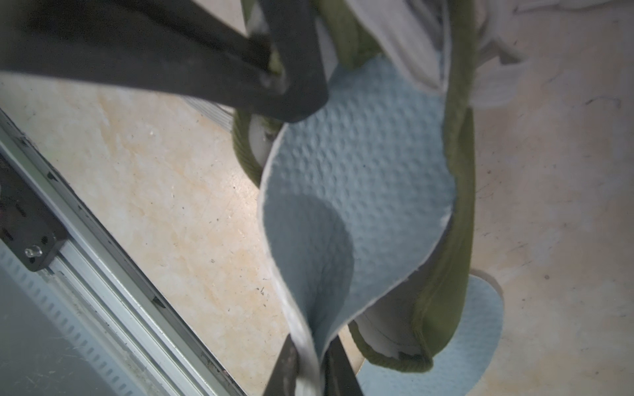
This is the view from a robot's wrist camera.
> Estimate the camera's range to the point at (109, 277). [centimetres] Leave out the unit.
23.7
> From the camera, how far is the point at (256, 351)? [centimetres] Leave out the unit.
22.4
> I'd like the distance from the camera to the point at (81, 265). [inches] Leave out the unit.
9.5
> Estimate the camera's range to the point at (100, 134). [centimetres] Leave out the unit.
20.3
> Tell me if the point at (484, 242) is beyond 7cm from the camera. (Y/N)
Y
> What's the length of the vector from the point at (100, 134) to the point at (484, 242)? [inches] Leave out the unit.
13.0
